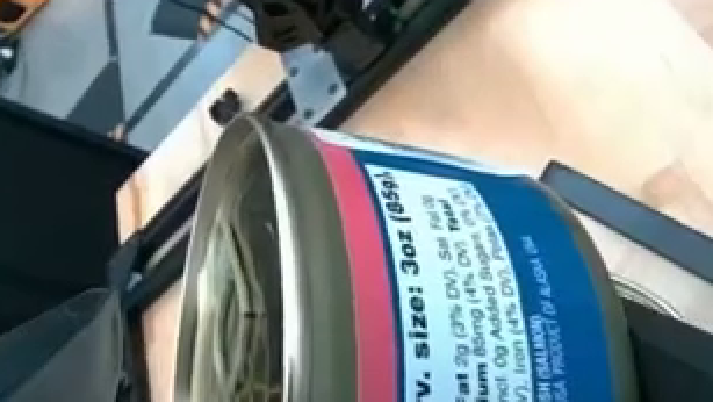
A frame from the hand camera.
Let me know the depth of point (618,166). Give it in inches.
Approximately 17.8 inches.
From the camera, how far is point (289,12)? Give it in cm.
Approximately 51.6 centimeters.
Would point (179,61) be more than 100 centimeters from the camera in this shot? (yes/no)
Yes.
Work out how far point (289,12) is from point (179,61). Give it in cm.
Approximately 194.1 centimeters.
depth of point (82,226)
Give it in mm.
Approximately 1803 millimeters.
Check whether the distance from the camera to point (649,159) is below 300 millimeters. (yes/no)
No.
